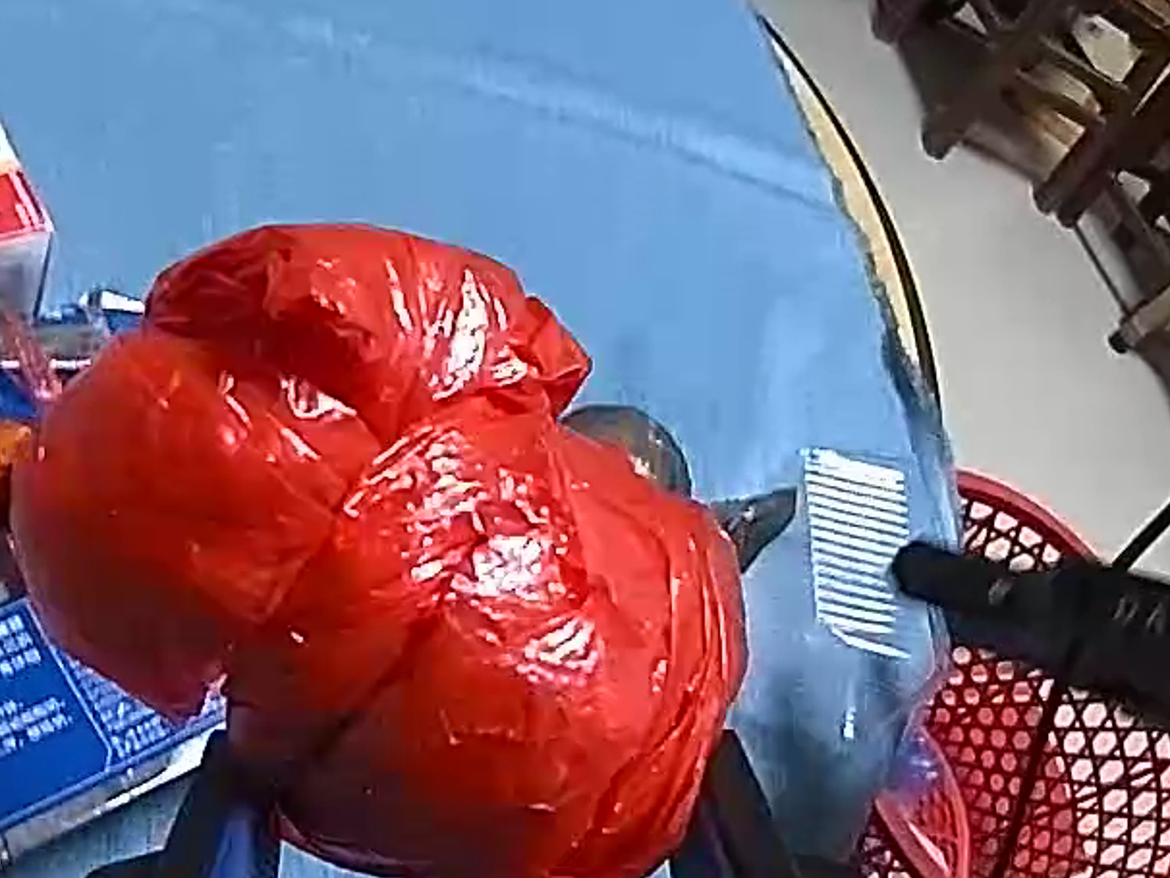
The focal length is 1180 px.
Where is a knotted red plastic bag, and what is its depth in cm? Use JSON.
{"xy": [319, 489], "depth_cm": 8.9}
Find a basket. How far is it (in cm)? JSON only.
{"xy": [1101, 865], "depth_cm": 48.6}
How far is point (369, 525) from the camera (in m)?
0.088
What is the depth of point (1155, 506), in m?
1.659
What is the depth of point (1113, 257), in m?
2.121
